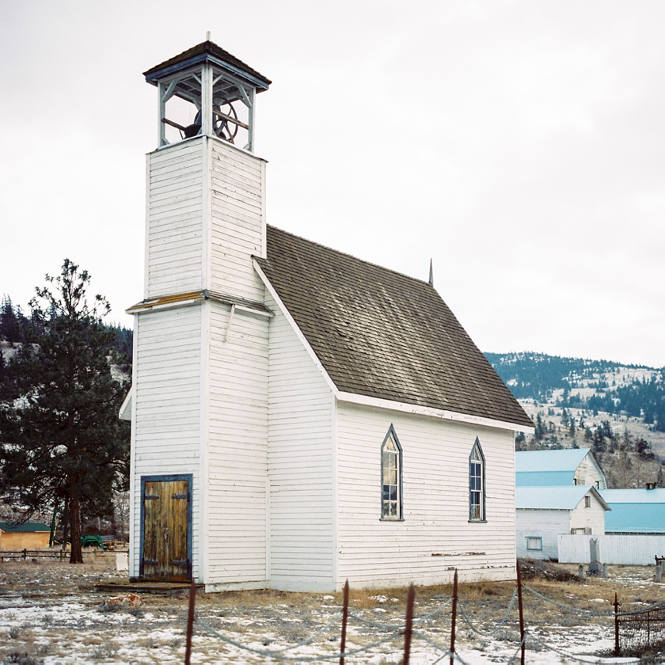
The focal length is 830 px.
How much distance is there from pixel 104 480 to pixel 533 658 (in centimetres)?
2338

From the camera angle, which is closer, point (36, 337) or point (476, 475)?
point (476, 475)

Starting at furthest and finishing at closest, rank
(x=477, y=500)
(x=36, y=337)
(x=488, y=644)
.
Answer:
1. (x=36, y=337)
2. (x=477, y=500)
3. (x=488, y=644)

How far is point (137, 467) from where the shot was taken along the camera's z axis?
63.2 ft

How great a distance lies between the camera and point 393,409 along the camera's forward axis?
67.2 feet

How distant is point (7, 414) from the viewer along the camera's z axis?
31.9 meters

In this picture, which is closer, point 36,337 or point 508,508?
point 508,508

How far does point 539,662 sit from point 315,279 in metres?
13.1

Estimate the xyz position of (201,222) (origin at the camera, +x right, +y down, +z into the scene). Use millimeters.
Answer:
(-2988, -2518, 18922)

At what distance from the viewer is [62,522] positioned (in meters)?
48.7

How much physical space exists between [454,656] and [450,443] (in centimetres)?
1450

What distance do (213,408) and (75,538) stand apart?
18.4 meters

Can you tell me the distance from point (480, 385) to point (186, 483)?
1140 centimetres

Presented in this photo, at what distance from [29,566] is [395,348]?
18.8 metres

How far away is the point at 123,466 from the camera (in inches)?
1277

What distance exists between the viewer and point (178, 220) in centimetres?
1938

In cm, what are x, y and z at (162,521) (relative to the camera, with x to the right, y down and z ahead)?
(-378, 421, 1848)

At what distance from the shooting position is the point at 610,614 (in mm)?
11953

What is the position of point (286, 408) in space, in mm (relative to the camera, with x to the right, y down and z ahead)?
(-1072, 1800, 19547)

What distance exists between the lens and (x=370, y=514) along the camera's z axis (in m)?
19.6

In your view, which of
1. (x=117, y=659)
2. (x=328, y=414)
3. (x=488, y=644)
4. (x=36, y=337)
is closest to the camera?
(x=117, y=659)

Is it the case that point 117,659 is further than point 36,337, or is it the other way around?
point 36,337

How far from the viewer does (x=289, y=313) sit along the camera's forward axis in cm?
1944
